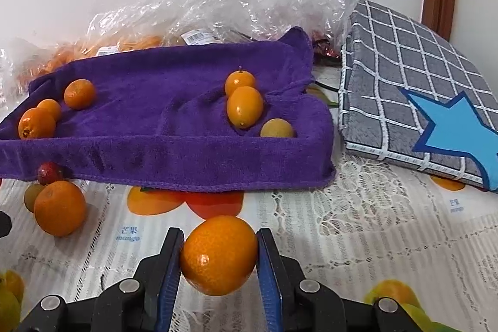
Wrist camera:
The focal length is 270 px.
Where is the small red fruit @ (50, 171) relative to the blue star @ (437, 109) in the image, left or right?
left
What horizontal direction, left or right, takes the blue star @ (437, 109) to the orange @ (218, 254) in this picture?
left
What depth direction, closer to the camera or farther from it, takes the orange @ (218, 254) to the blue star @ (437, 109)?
farther
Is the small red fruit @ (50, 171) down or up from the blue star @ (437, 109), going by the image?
down
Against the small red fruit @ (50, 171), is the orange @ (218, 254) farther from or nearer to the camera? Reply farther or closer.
closer
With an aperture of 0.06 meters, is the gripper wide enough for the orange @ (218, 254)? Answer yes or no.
yes
